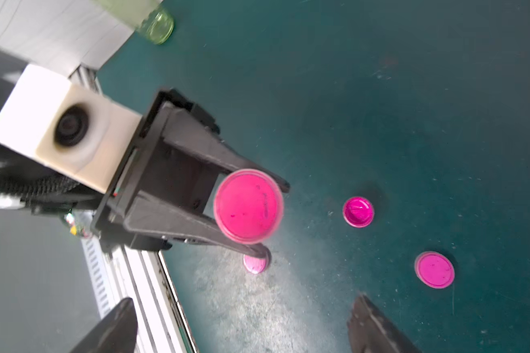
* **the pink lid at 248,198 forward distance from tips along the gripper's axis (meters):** 0.045
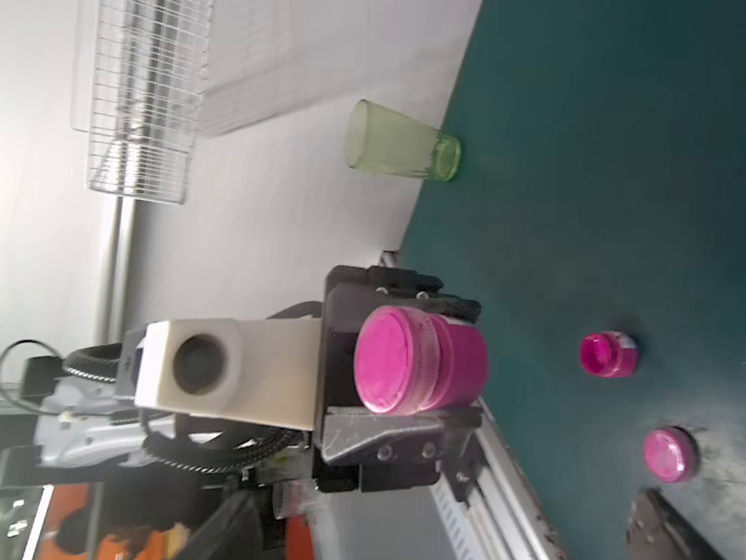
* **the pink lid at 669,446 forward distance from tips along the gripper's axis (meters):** 0.175
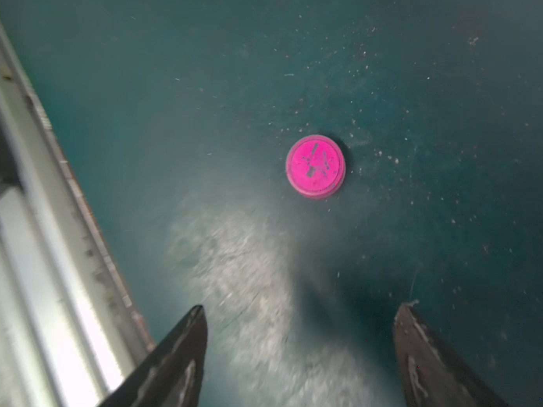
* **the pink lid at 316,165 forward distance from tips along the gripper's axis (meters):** 0.072
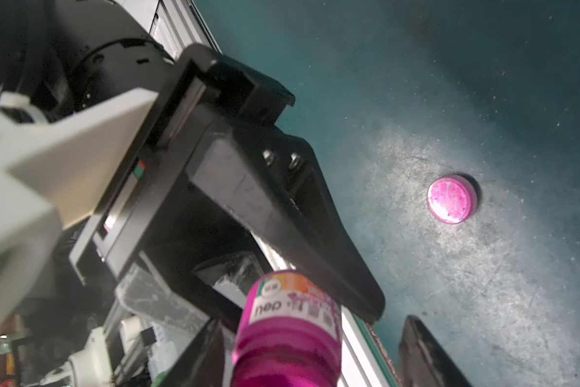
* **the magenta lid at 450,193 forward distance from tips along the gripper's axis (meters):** 0.147
